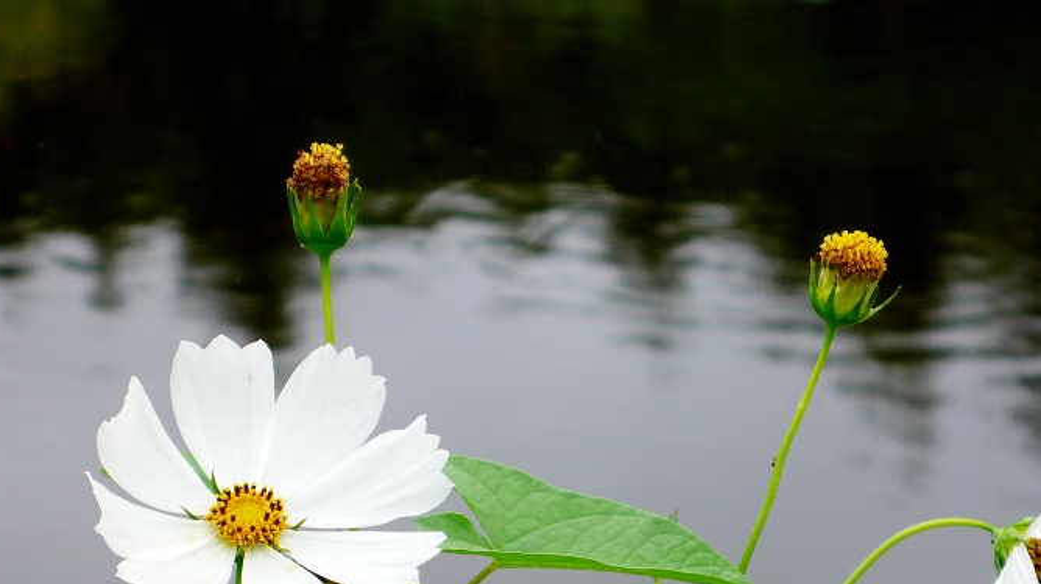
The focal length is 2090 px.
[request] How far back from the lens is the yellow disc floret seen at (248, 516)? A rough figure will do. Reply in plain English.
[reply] The yellow disc floret seen at (248, 516) sits about 422 millimetres away.
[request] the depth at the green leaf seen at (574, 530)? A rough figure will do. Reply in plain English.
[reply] Approximately 450 millimetres.
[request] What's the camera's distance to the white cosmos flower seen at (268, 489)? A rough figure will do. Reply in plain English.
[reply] I'd estimate 430 millimetres.
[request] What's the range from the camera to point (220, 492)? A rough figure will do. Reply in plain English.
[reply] The camera is 424 millimetres from point (220, 492).
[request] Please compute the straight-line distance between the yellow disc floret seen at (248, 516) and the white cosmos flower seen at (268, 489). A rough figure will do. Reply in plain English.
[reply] approx 10 millimetres
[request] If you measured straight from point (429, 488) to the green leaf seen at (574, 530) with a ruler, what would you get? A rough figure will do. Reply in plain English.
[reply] approx 40 millimetres
